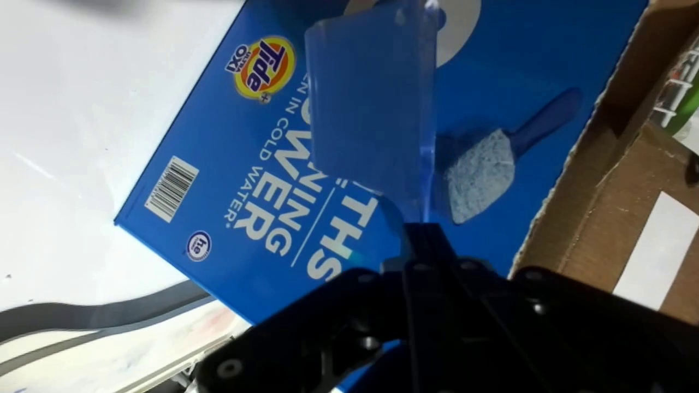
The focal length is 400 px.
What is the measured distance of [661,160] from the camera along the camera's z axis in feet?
1.132

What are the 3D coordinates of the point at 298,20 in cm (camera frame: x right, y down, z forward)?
(-3.5, -11.8, 26.4)

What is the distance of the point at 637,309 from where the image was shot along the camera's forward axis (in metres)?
0.104

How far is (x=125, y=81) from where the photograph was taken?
24.7 cm

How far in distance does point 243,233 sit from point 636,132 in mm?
264

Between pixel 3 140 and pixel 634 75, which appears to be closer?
pixel 3 140

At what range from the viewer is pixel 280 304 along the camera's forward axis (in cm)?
22.2

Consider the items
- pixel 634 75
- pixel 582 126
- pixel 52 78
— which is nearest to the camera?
pixel 582 126

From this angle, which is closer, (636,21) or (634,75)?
(636,21)

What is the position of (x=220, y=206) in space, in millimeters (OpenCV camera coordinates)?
(-83, 4, 252)

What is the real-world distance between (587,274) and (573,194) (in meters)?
0.067

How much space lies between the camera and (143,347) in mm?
338

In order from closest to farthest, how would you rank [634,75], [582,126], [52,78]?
[582,126] → [52,78] → [634,75]

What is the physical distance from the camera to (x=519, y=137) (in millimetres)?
200

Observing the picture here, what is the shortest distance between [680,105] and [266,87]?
0.371m

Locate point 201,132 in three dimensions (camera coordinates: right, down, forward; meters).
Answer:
(-0.102, -0.045, 0.271)

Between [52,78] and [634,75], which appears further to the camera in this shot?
[634,75]

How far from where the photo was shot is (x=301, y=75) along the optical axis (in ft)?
0.833

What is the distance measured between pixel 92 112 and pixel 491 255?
0.240 meters

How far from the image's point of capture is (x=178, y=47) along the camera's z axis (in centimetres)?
26.6

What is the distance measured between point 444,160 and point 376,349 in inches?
4.63

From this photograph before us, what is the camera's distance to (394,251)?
0.682 feet

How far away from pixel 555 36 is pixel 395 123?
11.1cm
